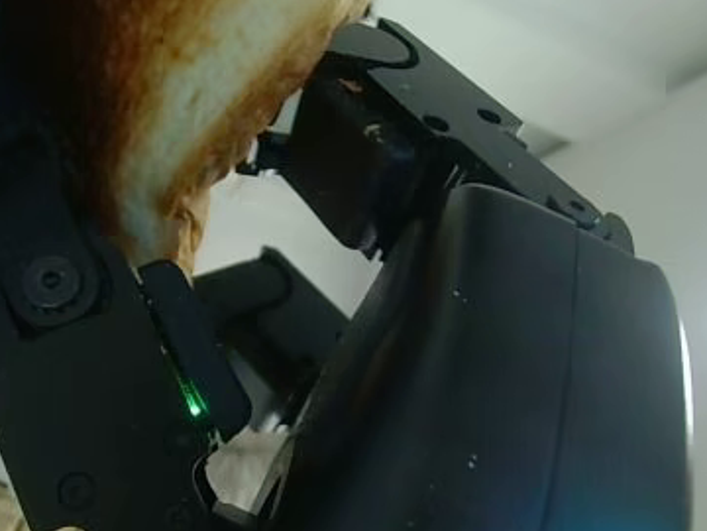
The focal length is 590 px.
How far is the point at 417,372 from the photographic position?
6.1 centimetres

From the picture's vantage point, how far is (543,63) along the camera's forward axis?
404.0 cm

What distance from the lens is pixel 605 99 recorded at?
167.59 inches

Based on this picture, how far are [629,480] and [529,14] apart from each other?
402.1 centimetres

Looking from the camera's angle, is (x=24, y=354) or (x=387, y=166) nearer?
(x=24, y=354)

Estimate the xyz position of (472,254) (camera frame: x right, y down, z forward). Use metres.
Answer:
(0.013, -0.001, 0.069)

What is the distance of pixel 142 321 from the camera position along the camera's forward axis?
2.78 inches

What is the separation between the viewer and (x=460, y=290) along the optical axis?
66mm

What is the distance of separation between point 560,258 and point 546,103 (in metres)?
4.617

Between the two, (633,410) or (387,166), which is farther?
(387,166)

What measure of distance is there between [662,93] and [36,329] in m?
4.662

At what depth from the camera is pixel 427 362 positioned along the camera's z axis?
0.202 feet

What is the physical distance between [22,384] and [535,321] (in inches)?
2.38

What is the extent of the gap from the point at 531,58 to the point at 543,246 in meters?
4.255

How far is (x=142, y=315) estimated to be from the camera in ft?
0.233

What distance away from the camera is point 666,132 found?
13.104 ft

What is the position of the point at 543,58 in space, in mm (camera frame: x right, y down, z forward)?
(1147, -1266, 3983)

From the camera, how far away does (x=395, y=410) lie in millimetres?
60

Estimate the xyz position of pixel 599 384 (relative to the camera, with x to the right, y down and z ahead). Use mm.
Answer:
(26, 13, 65)
